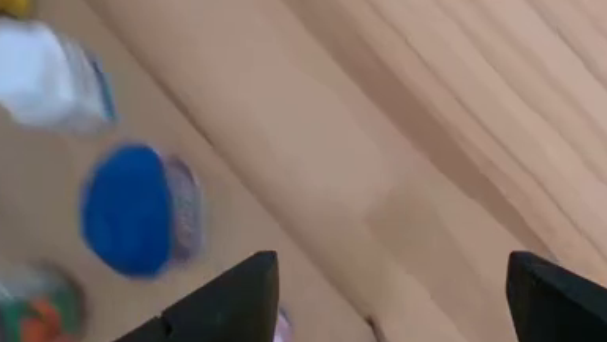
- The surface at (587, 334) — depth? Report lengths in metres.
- The depth is 0.073 metres.
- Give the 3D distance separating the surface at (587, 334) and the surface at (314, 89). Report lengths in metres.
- Just about 0.333 metres.
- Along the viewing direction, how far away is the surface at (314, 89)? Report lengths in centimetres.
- Close to 39.3 centimetres.
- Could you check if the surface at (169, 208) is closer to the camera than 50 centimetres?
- Yes.
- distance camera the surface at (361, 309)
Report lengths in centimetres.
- It's roughly 37.7 centimetres from the lens.
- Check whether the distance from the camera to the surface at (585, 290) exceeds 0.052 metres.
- Yes.
